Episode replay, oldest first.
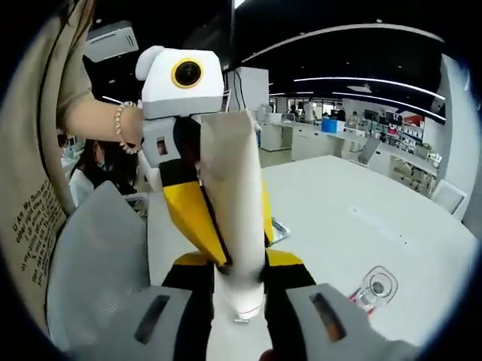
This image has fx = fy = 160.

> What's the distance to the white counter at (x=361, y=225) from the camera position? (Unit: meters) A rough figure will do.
The white counter at (x=361, y=225) sits about 0.34 metres away.
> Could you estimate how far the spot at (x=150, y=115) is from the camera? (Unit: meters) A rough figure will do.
That's 0.11 metres.
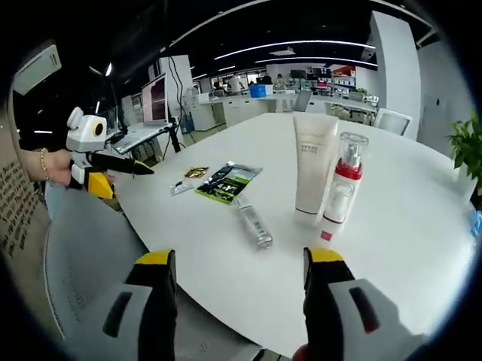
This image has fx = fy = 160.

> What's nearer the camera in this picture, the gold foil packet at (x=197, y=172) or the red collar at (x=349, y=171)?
the red collar
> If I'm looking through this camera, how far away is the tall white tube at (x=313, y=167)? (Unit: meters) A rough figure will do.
Close to 0.20 metres.
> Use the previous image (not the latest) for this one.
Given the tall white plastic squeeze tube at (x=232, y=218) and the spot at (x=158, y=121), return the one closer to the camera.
That would be the tall white plastic squeeze tube at (x=232, y=218).
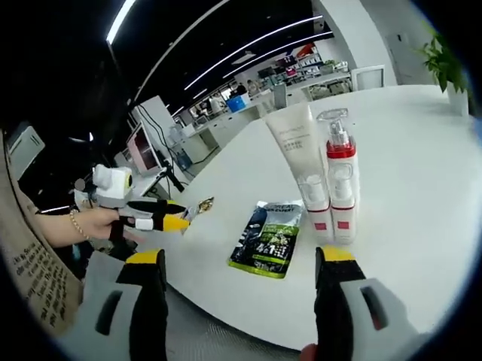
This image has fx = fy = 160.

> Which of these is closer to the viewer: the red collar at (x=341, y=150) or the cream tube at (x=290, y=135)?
It's the red collar.
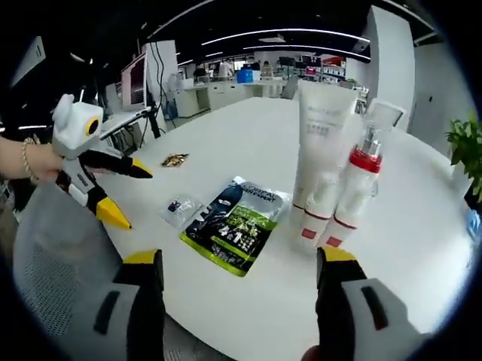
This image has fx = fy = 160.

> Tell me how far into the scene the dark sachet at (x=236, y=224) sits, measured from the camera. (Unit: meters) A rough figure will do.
Around 0.22 metres.
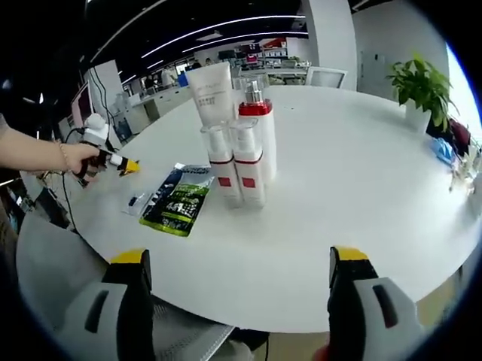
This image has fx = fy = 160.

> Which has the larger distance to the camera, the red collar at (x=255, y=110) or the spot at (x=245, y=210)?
Farther: the spot at (x=245, y=210)
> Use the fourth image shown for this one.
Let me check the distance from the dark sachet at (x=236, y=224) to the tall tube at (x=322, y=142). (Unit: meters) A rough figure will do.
About 0.16 metres, straight-line.
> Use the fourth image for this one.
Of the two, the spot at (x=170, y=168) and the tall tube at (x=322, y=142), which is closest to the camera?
The tall tube at (x=322, y=142) is in front.
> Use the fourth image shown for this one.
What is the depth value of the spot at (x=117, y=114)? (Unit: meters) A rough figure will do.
0.63 metres, roughly.
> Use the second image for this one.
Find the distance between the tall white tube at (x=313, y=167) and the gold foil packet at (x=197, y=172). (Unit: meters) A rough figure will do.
Close to 0.36 metres.
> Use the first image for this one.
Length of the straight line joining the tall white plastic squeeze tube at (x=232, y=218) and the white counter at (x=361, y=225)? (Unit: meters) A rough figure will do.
About 0.47 metres, straight-line.
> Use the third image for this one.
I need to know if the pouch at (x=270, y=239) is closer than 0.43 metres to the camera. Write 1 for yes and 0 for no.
1
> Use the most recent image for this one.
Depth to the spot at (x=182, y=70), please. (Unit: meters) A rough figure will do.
Depth: 4.31 metres.
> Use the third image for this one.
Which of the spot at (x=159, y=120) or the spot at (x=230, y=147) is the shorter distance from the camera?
It's the spot at (x=230, y=147).
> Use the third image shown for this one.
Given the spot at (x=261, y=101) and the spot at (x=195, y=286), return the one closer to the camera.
The spot at (x=195, y=286) is closest.
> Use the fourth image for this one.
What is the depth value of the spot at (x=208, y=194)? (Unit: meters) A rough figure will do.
I'd say 0.29 metres.
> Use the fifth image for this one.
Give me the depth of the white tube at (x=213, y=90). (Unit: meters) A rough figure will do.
The depth is 0.17 metres.
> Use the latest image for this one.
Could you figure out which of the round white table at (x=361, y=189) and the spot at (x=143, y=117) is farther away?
The spot at (x=143, y=117), by depth.
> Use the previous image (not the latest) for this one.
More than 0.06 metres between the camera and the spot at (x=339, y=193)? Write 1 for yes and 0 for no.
1
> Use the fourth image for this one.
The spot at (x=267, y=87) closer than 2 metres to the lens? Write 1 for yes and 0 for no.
0
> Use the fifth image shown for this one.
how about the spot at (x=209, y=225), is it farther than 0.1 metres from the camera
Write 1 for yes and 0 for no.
1
